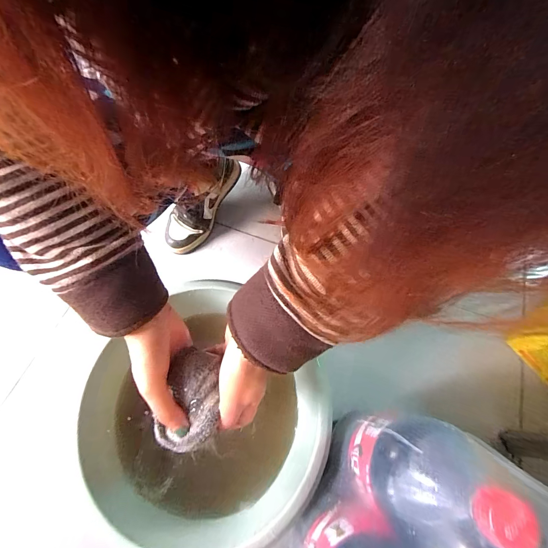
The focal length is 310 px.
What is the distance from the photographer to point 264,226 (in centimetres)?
64.9

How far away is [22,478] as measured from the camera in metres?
0.550

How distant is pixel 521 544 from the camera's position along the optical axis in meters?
0.203

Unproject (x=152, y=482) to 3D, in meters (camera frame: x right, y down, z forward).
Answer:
(-0.162, 0.274, 0.420)

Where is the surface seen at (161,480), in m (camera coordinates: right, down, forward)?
(-0.152, 0.273, 0.423)

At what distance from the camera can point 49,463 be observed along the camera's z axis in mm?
579

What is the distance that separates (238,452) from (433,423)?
10.54 inches

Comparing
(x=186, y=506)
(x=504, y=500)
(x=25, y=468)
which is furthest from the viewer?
(x=25, y=468)

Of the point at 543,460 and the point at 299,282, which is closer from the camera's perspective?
the point at 299,282

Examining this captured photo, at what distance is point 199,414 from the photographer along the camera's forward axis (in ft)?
0.943

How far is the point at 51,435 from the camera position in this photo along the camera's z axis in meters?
0.579

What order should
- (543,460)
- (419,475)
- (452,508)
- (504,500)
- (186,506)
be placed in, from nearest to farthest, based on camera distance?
(504,500)
(452,508)
(419,475)
(186,506)
(543,460)

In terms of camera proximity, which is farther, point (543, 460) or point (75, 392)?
point (75, 392)

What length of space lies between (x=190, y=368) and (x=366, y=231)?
22.3 cm

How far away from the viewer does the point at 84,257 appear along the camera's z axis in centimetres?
24.7

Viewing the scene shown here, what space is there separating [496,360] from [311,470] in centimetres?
44.1

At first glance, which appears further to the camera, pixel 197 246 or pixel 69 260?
pixel 197 246

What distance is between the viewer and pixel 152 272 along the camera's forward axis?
29.6 centimetres

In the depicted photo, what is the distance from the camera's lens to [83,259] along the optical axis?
24.8cm

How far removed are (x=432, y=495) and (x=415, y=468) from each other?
0.020 metres

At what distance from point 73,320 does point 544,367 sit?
843mm

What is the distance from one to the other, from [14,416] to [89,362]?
0.453 ft

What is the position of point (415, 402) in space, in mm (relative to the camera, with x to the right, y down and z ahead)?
(228, 205, 529)
